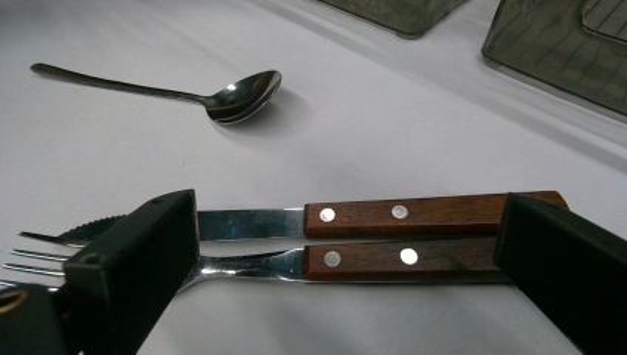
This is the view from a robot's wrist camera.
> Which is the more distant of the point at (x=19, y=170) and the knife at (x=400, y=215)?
Of the point at (x=19, y=170) and the knife at (x=400, y=215), the one sitting further away is the point at (x=19, y=170).
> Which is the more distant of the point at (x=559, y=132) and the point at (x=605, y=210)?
Of the point at (x=559, y=132) and the point at (x=605, y=210), the one sitting further away is the point at (x=559, y=132).
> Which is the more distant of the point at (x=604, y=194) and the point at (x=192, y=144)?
Of the point at (x=604, y=194) and the point at (x=192, y=144), the one sitting further away is the point at (x=192, y=144).
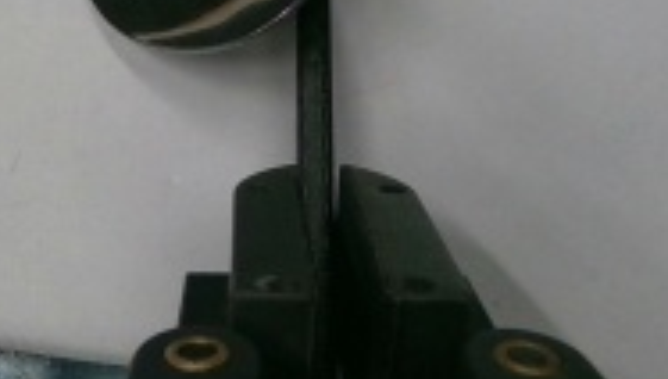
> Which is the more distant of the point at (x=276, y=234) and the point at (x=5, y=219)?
Of the point at (x=276, y=234) and the point at (x=5, y=219), the one sitting further away is the point at (x=5, y=219).
